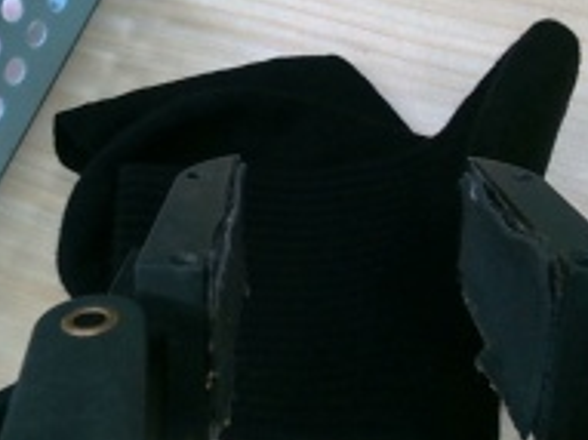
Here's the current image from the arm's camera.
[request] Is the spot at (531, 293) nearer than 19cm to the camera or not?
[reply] Yes
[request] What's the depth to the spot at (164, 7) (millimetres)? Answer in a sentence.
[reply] The spot at (164, 7) appears at a camera distance of 243mm.
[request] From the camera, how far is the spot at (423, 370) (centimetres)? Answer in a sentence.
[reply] In this image, the depth of the spot at (423, 370) is roughly 16.4cm.
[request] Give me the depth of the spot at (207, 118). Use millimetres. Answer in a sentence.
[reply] The spot at (207, 118) sits 202mm from the camera.
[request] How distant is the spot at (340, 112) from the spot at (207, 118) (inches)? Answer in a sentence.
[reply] The spot at (340, 112) lies at a distance from the spot at (207, 118) of about 1.6in.
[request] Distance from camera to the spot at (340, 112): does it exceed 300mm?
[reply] No
